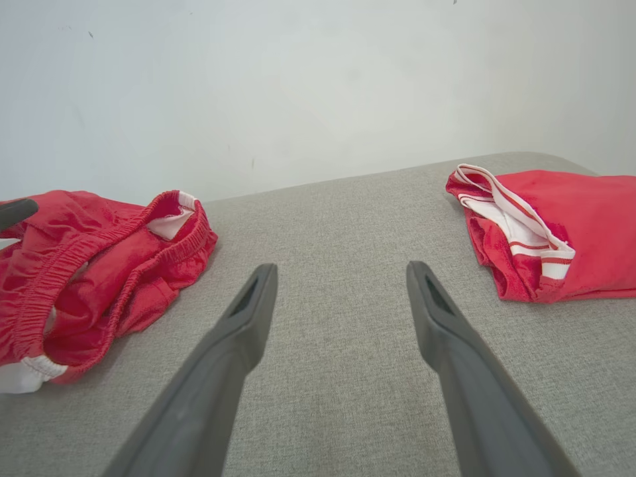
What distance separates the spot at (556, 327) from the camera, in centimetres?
Estimated at 18.7 centimetres.
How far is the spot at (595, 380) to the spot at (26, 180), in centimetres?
About 87.9 centimetres apart.
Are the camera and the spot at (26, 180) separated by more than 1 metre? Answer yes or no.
no
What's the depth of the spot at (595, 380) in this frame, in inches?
I'd estimate 6.2 inches.
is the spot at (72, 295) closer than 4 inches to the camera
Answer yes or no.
no
